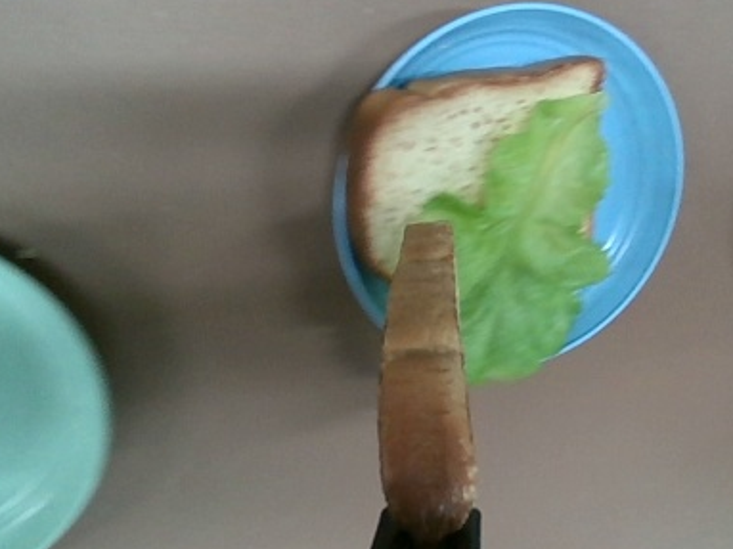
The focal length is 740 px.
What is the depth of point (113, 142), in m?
0.331
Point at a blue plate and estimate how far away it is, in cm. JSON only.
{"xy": [647, 129], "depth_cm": 42.0}
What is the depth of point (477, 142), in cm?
35.8
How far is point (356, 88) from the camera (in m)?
0.364
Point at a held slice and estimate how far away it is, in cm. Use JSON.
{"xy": [427, 395], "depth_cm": 14.7}
